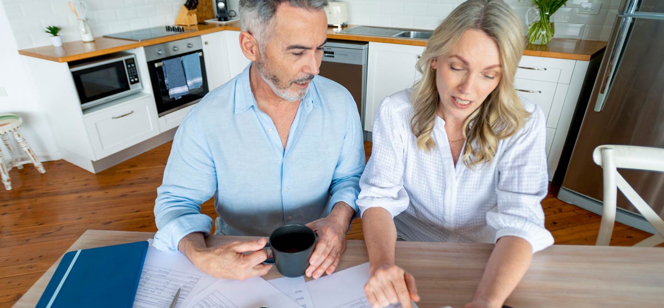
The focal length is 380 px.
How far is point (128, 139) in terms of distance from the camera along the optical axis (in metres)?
2.97

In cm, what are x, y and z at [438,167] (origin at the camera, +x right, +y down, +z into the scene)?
(31, 4, 114)

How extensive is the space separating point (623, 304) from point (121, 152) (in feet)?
10.6

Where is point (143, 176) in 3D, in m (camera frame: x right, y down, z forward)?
(-1.43, 0.17, 2.84)

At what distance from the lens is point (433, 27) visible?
10.7ft

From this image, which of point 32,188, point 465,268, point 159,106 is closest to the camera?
point 465,268

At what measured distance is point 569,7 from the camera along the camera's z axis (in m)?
2.76

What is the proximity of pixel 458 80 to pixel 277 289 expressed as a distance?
0.69m

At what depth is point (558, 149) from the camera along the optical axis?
2.59m

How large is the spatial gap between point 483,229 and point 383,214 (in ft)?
1.22

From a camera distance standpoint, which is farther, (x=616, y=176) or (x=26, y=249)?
(x=26, y=249)

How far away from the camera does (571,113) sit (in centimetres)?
243

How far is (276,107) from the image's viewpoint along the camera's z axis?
1.16 m

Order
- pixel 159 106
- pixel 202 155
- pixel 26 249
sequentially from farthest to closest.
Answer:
pixel 159 106, pixel 26 249, pixel 202 155

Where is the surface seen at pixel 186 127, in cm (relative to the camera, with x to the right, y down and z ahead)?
(-41, -8, 106)

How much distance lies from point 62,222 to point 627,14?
3.34 meters

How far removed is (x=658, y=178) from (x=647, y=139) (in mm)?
225

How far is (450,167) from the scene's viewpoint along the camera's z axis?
43.9 inches

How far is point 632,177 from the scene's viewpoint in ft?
7.27

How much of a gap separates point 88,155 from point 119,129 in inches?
11.0

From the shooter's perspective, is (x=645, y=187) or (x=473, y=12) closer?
(x=473, y=12)

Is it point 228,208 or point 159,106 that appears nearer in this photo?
point 228,208

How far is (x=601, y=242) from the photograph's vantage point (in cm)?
114
